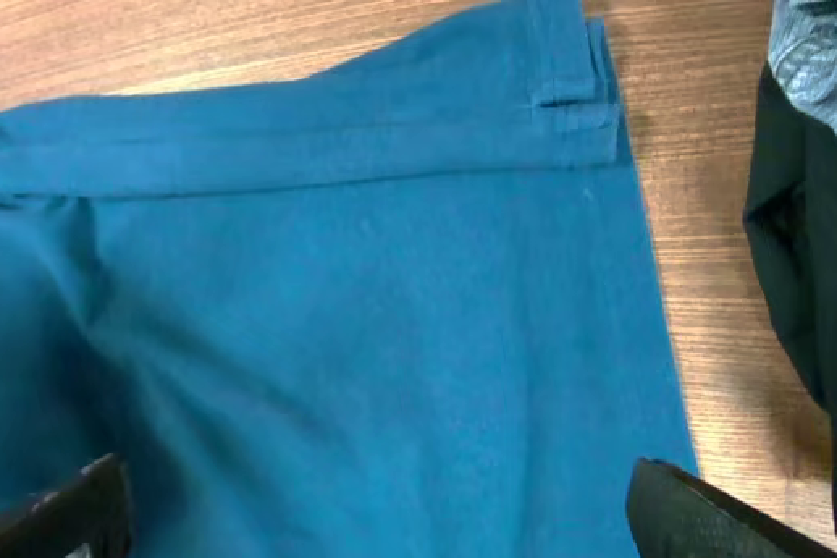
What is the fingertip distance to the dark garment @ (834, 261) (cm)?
around 18.4 cm

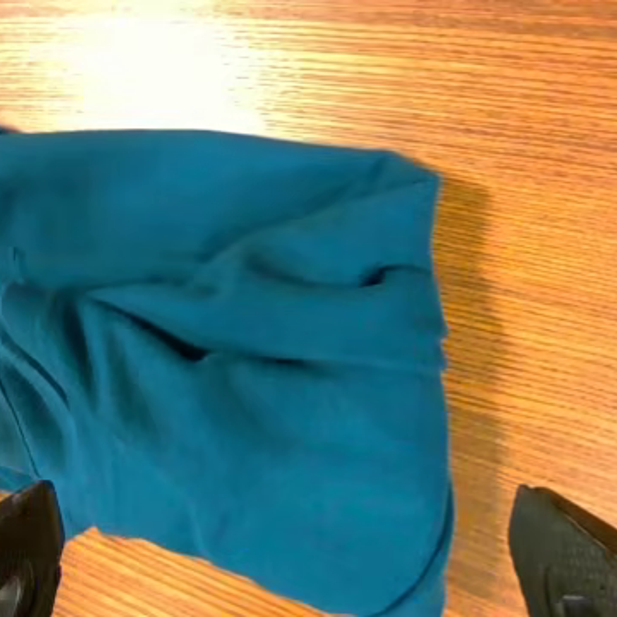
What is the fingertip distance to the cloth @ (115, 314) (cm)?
around 19.8 cm

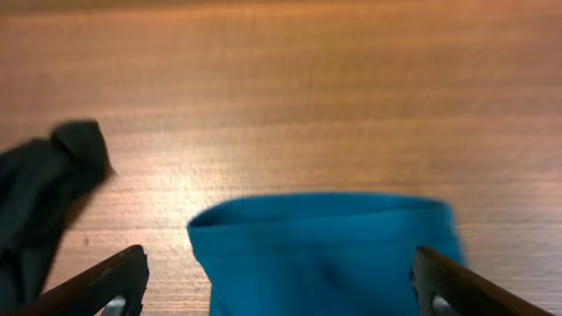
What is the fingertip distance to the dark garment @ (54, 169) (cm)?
around 19.0 cm

